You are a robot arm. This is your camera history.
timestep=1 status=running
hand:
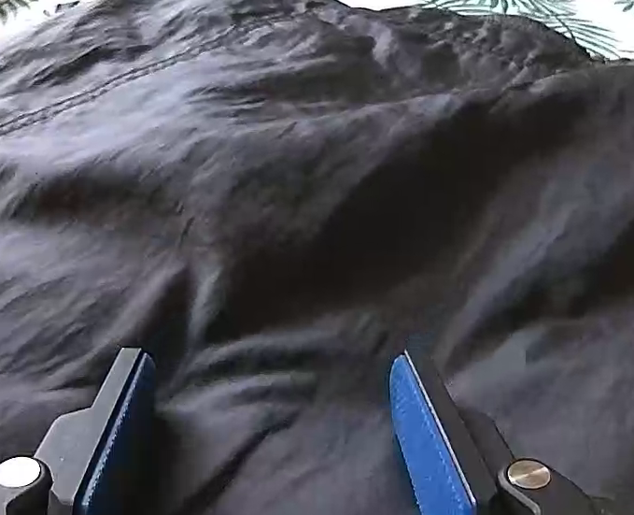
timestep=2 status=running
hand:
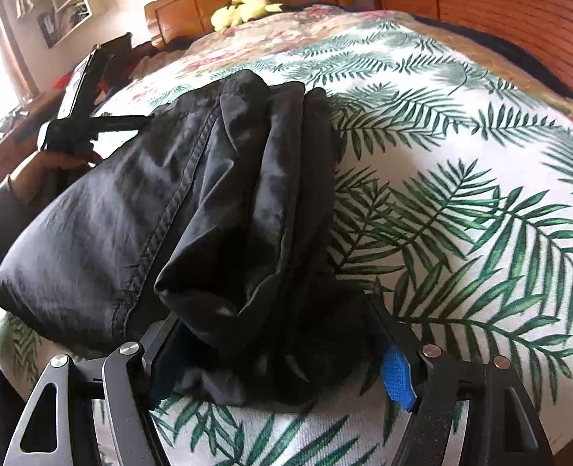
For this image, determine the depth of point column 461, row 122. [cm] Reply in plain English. Roughly 19.0 cm.
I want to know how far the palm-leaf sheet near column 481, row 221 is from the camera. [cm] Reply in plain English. Roughly 12.6 cm from the viewpoint.
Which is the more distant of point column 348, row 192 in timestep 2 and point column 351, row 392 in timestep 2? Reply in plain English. Point column 348, row 192 in timestep 2 is further away.
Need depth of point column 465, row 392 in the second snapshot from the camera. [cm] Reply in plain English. Roughly 5.8 cm from the viewpoint.
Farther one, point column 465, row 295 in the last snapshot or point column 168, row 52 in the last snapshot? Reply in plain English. Looks like point column 168, row 52 in the last snapshot.
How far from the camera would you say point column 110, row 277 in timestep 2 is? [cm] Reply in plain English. Its depth is about 11.2 cm.
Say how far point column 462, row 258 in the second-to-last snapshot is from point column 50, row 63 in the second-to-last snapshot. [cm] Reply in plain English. Approximately 19.0 cm.
